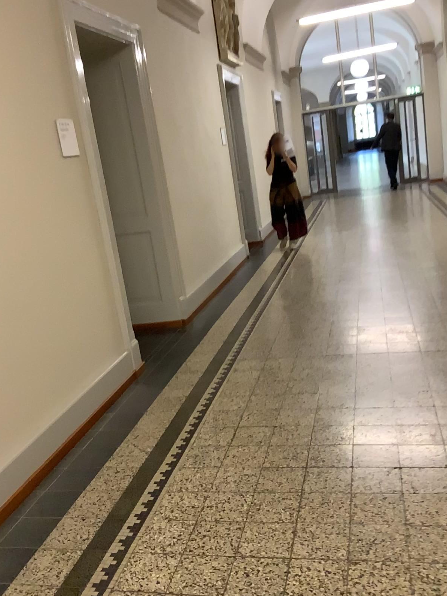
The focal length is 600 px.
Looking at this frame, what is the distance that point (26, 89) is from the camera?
314 cm

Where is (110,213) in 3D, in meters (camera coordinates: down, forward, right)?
(-0.70, 4.87, -0.93)

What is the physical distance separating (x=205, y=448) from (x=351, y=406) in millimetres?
828

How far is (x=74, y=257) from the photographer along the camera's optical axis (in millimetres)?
3527

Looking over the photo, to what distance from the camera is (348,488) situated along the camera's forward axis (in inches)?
97.9

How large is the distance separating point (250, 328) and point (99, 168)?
1.76 metres

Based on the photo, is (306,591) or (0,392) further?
(0,392)

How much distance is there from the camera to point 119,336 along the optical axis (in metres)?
4.03

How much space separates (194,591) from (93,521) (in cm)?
65

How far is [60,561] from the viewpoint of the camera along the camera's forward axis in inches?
90.3

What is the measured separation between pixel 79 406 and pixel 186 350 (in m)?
1.30

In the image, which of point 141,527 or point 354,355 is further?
point 354,355

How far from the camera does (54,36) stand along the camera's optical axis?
348 centimetres

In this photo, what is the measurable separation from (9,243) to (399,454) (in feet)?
6.79

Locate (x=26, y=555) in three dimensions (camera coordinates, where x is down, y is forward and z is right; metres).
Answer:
(1.00, 2.36, -0.77)

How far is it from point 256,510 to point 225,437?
0.69 m

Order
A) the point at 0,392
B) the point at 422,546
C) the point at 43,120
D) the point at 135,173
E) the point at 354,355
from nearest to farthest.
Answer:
1. the point at 422,546
2. the point at 0,392
3. the point at 43,120
4. the point at 354,355
5. the point at 135,173

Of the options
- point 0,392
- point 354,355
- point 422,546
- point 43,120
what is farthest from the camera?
point 354,355

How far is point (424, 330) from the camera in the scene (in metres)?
4.19

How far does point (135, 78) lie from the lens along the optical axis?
4781 millimetres

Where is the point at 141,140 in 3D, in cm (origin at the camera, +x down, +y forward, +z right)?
(-129, 485, -67)

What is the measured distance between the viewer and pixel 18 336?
2.91m
